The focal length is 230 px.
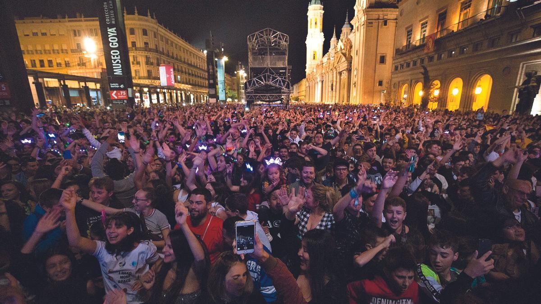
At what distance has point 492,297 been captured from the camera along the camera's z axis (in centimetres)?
247

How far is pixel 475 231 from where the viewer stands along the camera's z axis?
3432 millimetres

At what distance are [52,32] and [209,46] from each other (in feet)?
142

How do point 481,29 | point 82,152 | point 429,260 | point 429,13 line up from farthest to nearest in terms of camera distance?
1. point 429,13
2. point 481,29
3. point 82,152
4. point 429,260

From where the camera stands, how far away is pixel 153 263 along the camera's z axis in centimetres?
276

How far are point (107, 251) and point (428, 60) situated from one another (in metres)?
39.8

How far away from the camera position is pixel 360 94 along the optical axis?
47562mm

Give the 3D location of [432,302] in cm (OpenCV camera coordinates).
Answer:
(156, 145, 223)

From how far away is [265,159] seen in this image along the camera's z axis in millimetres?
5953

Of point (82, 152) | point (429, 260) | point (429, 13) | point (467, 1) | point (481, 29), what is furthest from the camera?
point (429, 13)

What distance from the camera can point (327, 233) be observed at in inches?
99.9

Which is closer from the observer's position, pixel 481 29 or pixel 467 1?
pixel 481 29

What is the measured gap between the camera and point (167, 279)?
2.45 m

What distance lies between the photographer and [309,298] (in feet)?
8.12

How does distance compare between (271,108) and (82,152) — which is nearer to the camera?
(82,152)

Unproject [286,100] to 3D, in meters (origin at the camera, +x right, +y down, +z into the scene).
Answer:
(1.75, -5.52, 24.77)

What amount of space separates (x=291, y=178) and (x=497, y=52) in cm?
2702

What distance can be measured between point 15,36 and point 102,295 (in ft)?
68.9

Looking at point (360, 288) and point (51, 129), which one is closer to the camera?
point (360, 288)

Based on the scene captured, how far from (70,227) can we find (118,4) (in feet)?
83.0

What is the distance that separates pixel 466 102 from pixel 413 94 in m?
11.6

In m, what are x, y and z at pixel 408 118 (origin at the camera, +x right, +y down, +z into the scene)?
(9.58, -2.32, 16.17)

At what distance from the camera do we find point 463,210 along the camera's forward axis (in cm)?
404
